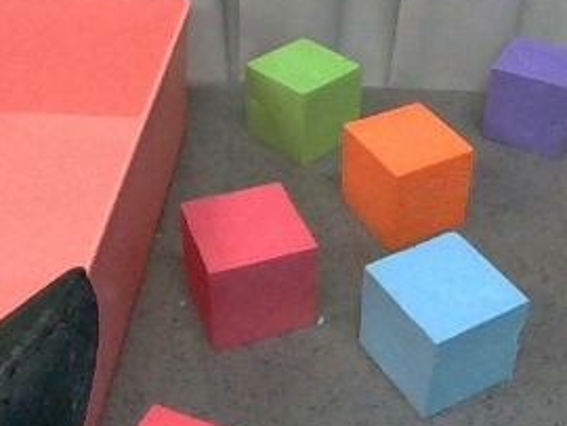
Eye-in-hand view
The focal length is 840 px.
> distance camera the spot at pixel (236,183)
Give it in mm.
about 600 millimeters
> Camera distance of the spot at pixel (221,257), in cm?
about 44.2 centimeters
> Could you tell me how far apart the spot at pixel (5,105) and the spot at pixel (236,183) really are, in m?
about 0.200 meters
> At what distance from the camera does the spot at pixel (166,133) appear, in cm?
about 54.6 centimeters
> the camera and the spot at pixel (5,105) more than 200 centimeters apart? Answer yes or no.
no
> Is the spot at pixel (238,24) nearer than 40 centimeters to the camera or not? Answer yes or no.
no
